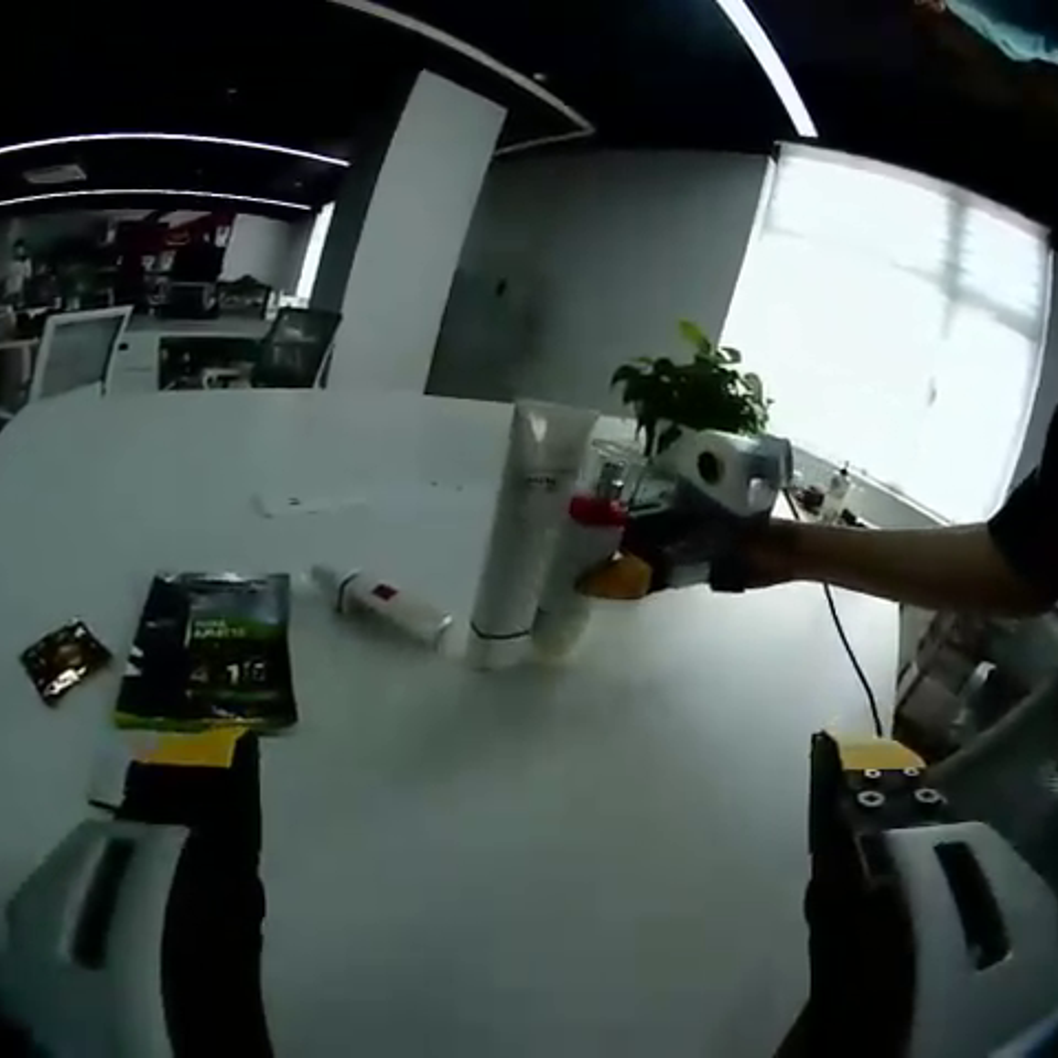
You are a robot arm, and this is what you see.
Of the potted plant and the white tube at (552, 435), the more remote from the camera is the potted plant.
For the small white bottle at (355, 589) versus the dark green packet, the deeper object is the small white bottle.
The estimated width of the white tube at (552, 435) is 1.5 inches.
